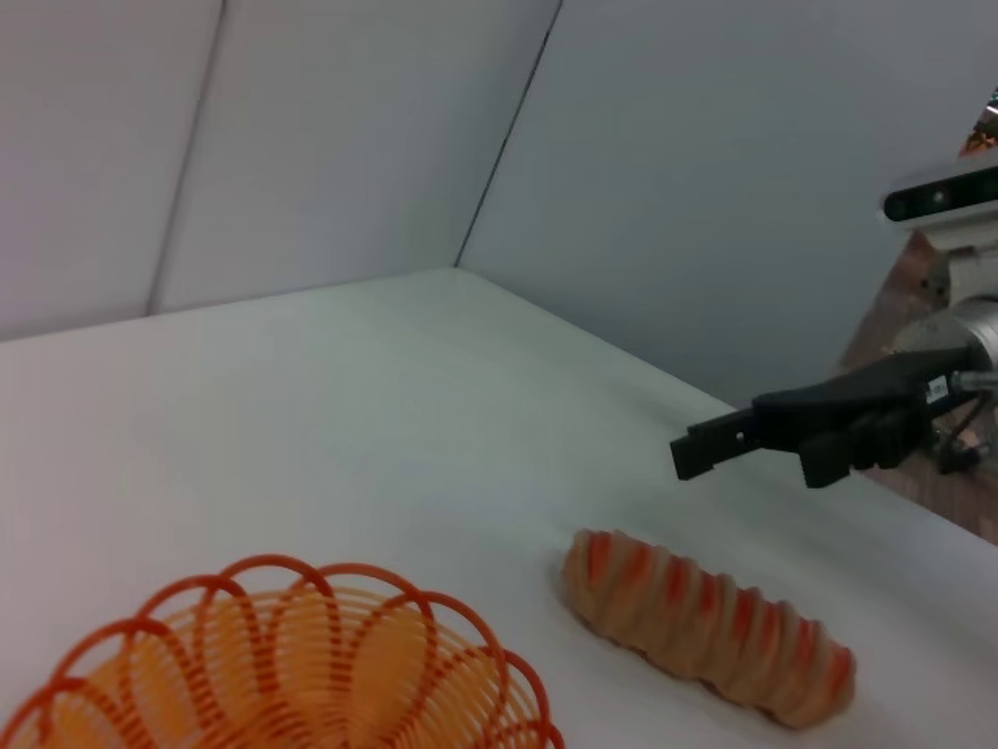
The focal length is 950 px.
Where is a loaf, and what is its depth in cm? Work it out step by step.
Position in the image: (705, 624)
Opposite edges: (563, 565), (854, 695)
Apparent size = √((854 - 563)² + (695 - 565)²) = 319 px
Physical size ≈ 13.5 cm
Distance = focal length × physical size / apparent size = 950 × 13.5 / 319 = 40.2 cm
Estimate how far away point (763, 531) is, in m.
0.602
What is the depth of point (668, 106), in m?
0.793
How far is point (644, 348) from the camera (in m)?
0.857
